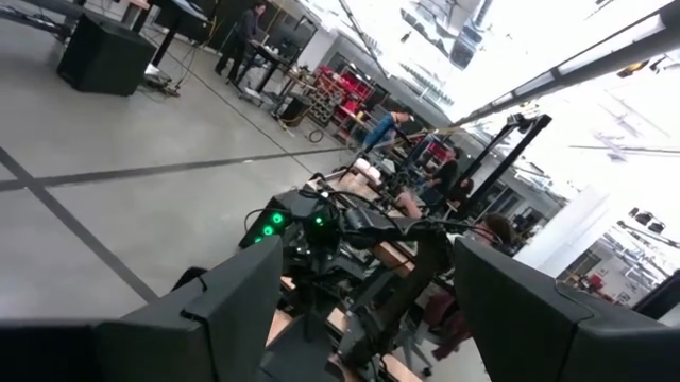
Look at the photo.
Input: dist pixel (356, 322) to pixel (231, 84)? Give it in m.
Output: 6.04
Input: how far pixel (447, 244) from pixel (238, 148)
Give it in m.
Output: 3.98
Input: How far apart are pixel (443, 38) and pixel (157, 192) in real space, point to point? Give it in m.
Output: 4.36
